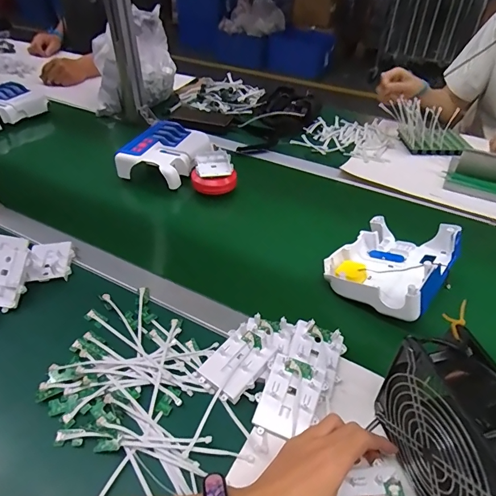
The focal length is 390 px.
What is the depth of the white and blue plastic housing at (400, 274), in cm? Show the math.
Opposite edges: (324, 259), (456, 259)
Physical span ≈ 19.9 cm
Apparent span = 456 - 324 = 132 px
Depth = focal length * physical span / apparent span = 390 * 19.9 / 132 = 58.8 cm
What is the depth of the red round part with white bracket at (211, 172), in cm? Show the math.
Opposite edges: (218, 148), (218, 195)
Physical span ≈ 9.4 cm
Apparent span = 195 - 148 = 47 px
Depth = focal length * physical span / apparent span = 390 * 9.4 / 47 = 78.0 cm
